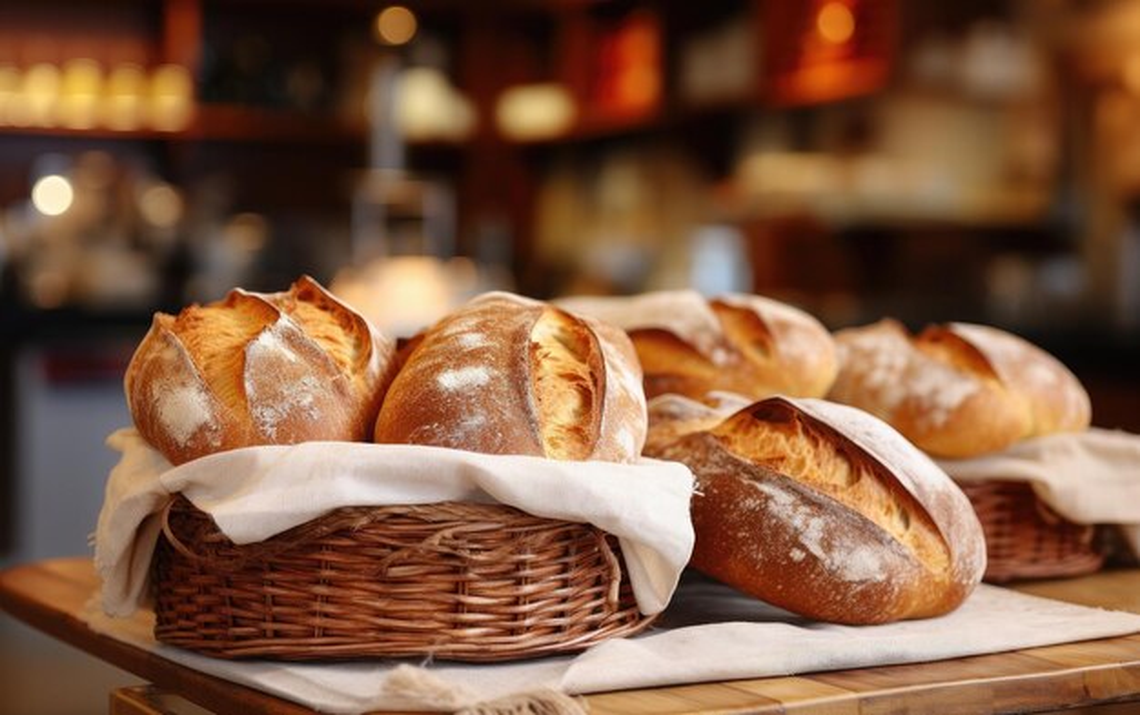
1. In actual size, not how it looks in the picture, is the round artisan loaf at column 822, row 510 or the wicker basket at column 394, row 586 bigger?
wicker basket
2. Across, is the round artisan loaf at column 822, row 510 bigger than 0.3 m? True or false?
False
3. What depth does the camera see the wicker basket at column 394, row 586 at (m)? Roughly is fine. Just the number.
1.3
